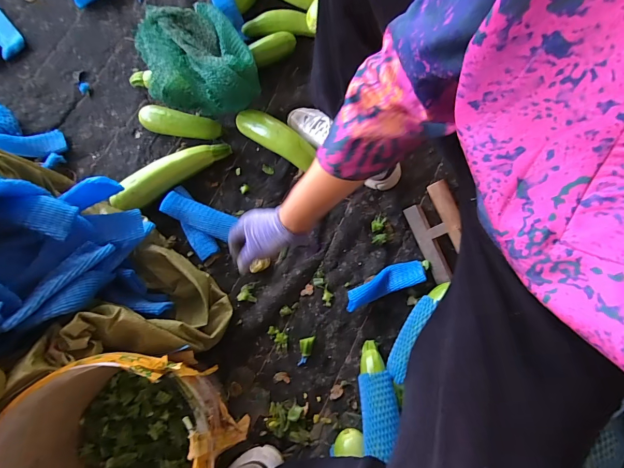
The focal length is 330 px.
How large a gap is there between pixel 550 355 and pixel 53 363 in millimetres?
584

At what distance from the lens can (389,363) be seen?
61.0 cm

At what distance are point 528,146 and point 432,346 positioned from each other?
0.252 meters

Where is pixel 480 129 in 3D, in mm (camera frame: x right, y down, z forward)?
(118, -74, 235)

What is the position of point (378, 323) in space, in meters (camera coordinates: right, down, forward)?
(0.128, 0.174, 0.648)

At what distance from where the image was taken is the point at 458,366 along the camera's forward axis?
1.132ft

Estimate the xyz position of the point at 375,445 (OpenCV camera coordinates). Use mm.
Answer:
(97, 326, 515)

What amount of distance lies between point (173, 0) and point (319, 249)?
692 millimetres

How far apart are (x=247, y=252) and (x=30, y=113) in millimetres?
665

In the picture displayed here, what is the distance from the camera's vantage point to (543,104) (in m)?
0.204

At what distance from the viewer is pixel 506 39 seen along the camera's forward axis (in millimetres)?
184

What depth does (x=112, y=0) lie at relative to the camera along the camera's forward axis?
791mm

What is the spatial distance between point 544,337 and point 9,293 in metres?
0.629

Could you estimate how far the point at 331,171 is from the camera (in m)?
0.391

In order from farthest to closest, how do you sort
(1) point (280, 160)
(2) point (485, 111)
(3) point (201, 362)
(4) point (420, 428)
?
(1) point (280, 160), (3) point (201, 362), (4) point (420, 428), (2) point (485, 111)

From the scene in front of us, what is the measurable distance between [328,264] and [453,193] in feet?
0.884

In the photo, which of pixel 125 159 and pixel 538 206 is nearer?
pixel 538 206

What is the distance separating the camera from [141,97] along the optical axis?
2.463ft

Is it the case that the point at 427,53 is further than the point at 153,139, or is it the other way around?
the point at 153,139

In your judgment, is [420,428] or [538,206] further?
[420,428]

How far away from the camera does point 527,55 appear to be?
0.618 feet

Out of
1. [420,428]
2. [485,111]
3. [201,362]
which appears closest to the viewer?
[485,111]

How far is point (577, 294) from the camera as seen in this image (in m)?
0.228
